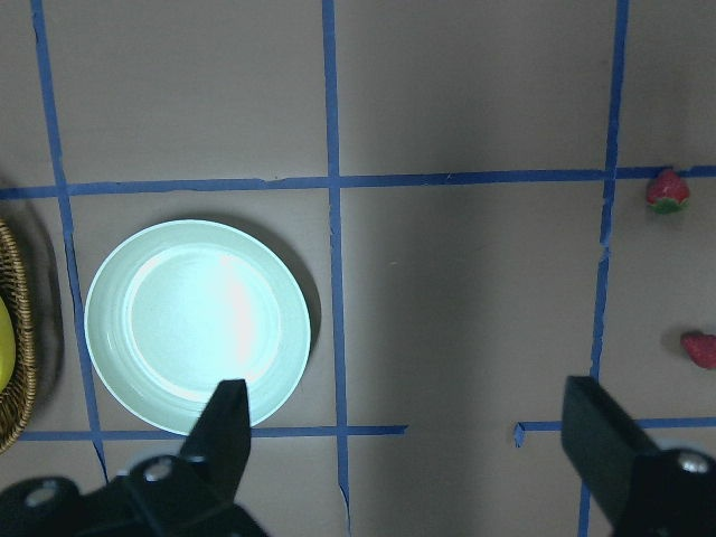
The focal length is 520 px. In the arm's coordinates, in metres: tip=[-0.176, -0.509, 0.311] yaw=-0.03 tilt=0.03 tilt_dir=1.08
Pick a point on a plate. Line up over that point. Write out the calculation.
Plate: pixel (195, 307)
Spot straight below the gripper: (383, 248)
Offset right in the picture ≈ -0.170 m
Offset up in the picture ≈ -0.050 m
Picture right, in the arm's axes = (cos(yaw), sin(yaw)) = (cos(-0.03), sin(-0.03)) = (1.000, -0.030)
Picture up, in the arm's axes = (-sin(yaw), cos(yaw)) = (0.030, 1.000)
Move = offset right × picture right + offset up × picture up = -0.170 × (1.000, -0.030) + (-0.050) × (0.030, 1.000) = (-0.172, -0.045) m
Target = tip + move = (-0.176, -0.509) + (-0.172, -0.045) = (-0.348, -0.554) m
Length of the move = √((-0.172)² + (-0.045)²) = 0.178 m
Already lined up (within 0.02 m)? 0.178 ≥ 0.02, so no
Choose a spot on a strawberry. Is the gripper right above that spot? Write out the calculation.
Strawberry: pixel (667, 192)
Spot straight below the gripper: (383, 248)
Offset right in the picture ≈ 0.232 m
Offset up in the picture ≈ 0.046 m
Picture right, in the arm's axes = (cos(yaw), sin(yaw)) = (cos(-0.03), sin(-0.03)) = (1.000, -0.030)
Picture up, in the arm's axes = (-sin(yaw), cos(yaw)) = (0.030, 1.000)
Move = offset right × picture right + offset up × picture up = 0.232 × (1.000, -0.030) + 0.046 × (0.030, 1.000) = (0.233, 0.039) m
Target = tip + move = (-0.176, -0.509) + (0.233, 0.039) = (0.057, -0.470) m
Length of the move = √(0.233² + 0.039²) = 0.236 m
Lined up (within 0.02 m)? 0.236 ≥ 0.02, so no
